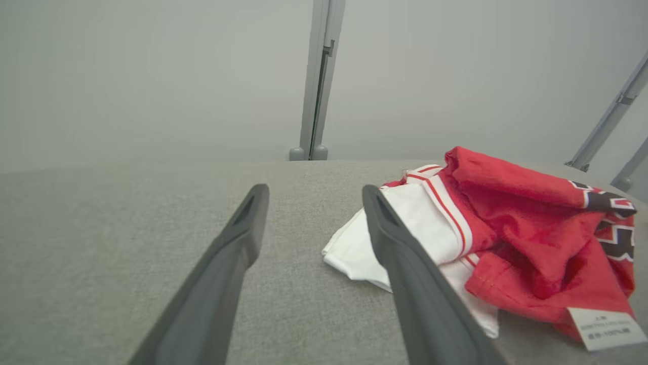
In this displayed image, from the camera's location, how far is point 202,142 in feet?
1.91

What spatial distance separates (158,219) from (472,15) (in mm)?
745

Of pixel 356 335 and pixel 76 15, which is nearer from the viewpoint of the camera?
pixel 356 335

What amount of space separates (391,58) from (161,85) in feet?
1.68

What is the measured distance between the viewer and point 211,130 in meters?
0.57

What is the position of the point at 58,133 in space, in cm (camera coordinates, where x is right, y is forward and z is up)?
(-56.9, 50.3, 8.8)

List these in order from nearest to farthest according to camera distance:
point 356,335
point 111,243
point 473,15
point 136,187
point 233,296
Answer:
1. point 233,296
2. point 356,335
3. point 111,243
4. point 136,187
5. point 473,15

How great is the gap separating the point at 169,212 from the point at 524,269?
1.016 ft

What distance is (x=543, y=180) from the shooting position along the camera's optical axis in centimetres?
20.8

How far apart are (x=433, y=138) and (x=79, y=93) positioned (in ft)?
2.83

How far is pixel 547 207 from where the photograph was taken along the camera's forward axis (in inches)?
8.05

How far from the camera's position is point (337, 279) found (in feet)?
0.64

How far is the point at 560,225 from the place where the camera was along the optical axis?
19.3 centimetres

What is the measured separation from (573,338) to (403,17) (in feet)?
1.99

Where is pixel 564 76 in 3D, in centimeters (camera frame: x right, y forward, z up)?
(72.8, 71.4, 29.8)

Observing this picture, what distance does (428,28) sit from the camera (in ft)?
1.87

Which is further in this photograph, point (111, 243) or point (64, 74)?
point (64, 74)

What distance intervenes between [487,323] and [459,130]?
2.230 feet

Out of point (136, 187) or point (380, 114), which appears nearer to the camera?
point (136, 187)

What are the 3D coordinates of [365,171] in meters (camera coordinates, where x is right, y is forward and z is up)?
(0.059, 0.350, 0.005)

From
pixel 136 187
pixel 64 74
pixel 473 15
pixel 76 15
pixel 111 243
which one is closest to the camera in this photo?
pixel 111 243

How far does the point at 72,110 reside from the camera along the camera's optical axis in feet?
1.59

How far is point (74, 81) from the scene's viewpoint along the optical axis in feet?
1.51
